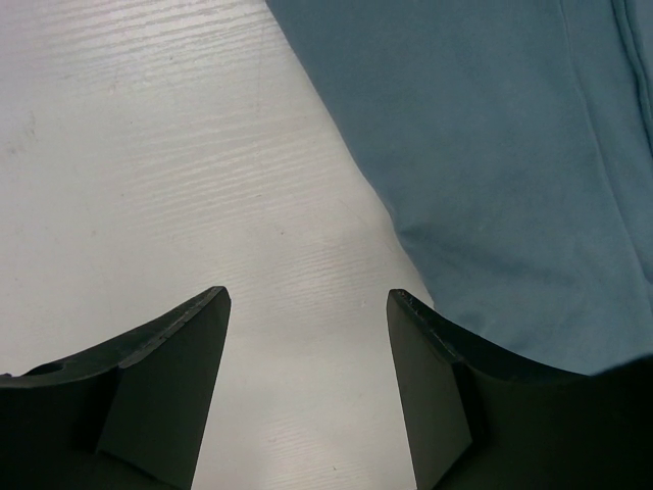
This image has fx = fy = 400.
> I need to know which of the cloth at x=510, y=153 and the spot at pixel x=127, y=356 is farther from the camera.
the cloth at x=510, y=153
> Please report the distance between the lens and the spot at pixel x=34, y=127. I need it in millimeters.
216mm
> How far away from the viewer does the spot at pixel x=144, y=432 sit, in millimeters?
82mm
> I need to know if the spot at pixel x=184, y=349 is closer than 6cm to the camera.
nope
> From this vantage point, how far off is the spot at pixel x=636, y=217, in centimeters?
24.5cm
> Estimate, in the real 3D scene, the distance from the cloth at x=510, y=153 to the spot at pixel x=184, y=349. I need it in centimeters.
20.7cm
